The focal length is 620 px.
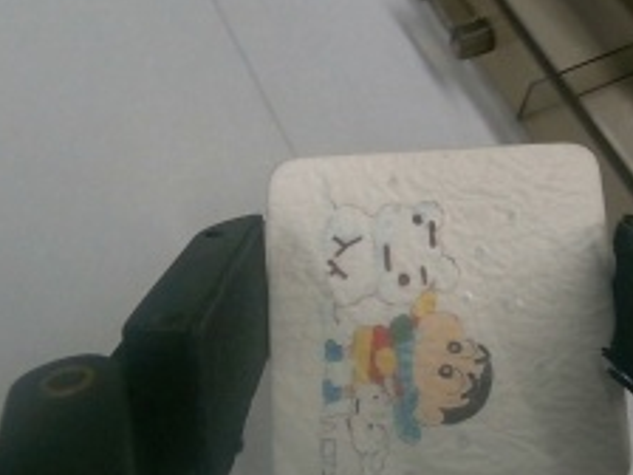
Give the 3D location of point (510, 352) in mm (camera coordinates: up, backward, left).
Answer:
(-16, -85, -27)

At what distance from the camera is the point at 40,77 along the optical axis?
195 millimetres

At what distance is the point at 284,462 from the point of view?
0.09 m

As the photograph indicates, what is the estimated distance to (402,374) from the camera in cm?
8.5

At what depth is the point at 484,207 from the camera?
0.09 meters

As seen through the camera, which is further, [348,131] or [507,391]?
[348,131]

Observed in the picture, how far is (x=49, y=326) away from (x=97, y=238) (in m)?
0.03

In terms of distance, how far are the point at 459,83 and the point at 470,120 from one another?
1.4 cm

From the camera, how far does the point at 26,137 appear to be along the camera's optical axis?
187 mm

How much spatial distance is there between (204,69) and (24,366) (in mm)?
98

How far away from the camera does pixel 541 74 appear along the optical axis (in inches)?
6.12

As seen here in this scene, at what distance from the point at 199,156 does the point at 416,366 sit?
0.12 meters

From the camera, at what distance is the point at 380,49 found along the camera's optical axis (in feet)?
0.64

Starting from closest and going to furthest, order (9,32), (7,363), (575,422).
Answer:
(575,422) → (7,363) → (9,32)

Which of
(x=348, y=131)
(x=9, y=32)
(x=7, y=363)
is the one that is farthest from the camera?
(x=9, y=32)

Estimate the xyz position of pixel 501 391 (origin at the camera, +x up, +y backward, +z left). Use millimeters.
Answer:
(-22, -84, -26)

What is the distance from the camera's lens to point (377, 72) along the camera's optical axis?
0.626 feet

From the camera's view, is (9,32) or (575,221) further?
(9,32)

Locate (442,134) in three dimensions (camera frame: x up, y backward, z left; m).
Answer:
(0.031, -0.181, -0.038)

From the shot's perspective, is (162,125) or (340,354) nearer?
(340,354)

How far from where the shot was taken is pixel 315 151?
0.18 meters

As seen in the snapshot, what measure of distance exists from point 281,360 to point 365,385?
13 millimetres
